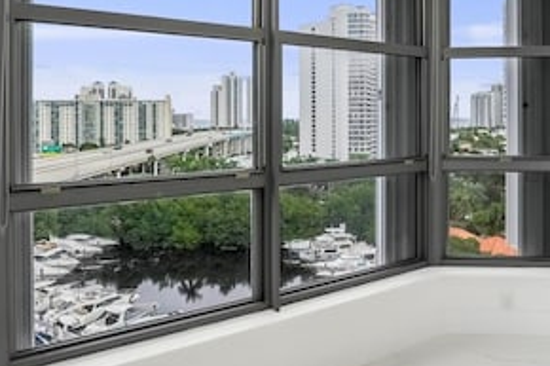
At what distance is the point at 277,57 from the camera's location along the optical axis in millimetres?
3017

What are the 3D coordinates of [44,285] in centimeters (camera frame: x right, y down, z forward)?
(-89, 39, 248)

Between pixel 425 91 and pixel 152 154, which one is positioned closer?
pixel 152 154

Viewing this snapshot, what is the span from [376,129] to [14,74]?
2080mm

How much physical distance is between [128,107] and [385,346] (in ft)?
6.37

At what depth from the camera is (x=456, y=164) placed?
3.80m

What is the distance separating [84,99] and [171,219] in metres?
0.66

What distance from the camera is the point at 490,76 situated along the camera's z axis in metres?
3.77

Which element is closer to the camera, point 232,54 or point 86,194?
point 86,194

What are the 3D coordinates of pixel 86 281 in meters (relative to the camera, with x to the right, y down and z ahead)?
(-0.76, 0.39, 2.58)

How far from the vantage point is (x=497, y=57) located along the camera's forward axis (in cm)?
371

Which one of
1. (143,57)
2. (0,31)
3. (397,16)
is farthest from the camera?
(397,16)

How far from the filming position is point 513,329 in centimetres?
374

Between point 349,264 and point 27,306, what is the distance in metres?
1.78

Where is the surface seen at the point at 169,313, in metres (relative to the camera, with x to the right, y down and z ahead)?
(-0.46, 0.58, 2.84)

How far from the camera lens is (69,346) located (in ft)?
8.33

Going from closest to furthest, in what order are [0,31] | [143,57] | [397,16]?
[0,31] → [143,57] → [397,16]

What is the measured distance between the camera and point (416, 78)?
3.78 meters

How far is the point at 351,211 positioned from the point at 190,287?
3.64 ft

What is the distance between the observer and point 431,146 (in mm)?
3792

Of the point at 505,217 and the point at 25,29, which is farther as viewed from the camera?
the point at 505,217

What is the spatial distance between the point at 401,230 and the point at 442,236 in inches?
11.5

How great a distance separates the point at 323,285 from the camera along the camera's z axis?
3.37 meters
